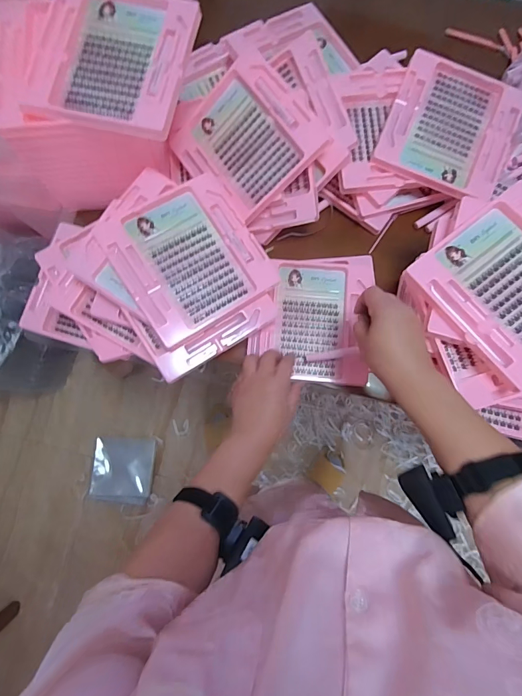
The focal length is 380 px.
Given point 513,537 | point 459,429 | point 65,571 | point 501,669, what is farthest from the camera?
point 65,571

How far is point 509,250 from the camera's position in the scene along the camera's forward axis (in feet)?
1.55

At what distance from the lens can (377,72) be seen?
2.021 feet

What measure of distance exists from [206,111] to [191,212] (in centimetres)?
18.7

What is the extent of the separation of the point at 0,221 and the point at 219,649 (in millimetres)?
1287

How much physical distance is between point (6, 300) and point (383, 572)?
3.817 feet

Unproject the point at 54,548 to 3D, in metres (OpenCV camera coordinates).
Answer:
(-0.750, 0.726, 1.378)

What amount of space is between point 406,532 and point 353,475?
1.05 m

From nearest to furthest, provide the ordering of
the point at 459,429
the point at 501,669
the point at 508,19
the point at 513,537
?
the point at 501,669 → the point at 513,537 → the point at 459,429 → the point at 508,19

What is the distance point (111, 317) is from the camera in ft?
1.87

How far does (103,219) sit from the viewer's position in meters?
0.54

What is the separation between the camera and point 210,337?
556 mm

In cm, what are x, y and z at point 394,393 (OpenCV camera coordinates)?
(14.9, 5.1, 42.3)

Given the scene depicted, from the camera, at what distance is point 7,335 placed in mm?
1068

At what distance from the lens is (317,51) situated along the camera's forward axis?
583mm

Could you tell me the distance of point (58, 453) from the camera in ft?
4.84

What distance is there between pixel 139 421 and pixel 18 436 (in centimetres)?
46.7

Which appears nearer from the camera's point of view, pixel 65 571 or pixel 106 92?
pixel 106 92

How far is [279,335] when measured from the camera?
614 millimetres

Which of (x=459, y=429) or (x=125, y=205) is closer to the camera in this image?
(x=459, y=429)

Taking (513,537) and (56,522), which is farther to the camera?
(56,522)

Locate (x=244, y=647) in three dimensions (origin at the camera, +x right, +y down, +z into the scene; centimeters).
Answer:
(-1.1, 19.9, 25.2)

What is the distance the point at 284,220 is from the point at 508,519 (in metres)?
0.48
